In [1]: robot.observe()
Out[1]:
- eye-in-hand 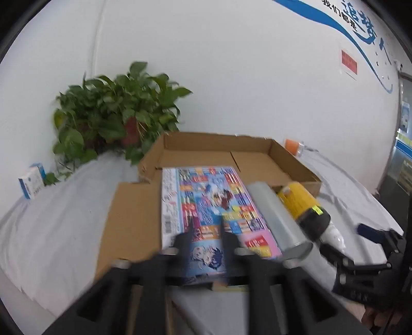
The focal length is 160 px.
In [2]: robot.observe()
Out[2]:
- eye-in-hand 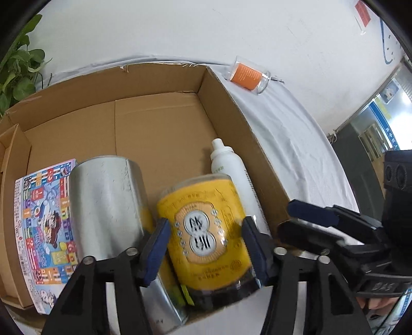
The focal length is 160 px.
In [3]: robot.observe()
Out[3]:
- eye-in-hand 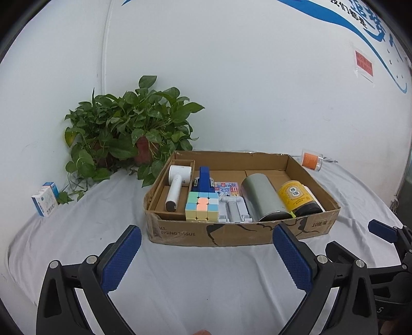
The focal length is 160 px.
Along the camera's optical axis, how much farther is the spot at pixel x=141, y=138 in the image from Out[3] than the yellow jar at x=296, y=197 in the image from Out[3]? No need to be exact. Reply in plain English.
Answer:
About 11 inches.
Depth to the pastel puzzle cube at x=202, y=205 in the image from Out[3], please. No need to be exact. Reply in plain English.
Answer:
That's 11 inches.
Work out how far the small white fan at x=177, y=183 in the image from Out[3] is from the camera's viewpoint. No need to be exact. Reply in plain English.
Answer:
15 inches or so.
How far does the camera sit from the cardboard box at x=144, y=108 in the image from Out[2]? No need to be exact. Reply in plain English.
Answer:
The cardboard box at x=144, y=108 in the image from Out[2] sits about 9 inches away.
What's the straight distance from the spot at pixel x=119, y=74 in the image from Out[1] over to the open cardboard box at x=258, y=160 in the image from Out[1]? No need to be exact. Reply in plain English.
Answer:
Approximately 31 inches.
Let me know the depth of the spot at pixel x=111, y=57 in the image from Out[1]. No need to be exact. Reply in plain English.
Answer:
The depth is 20 inches.
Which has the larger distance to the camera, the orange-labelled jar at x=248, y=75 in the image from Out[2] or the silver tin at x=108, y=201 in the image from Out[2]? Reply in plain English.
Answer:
The orange-labelled jar sits farther back.
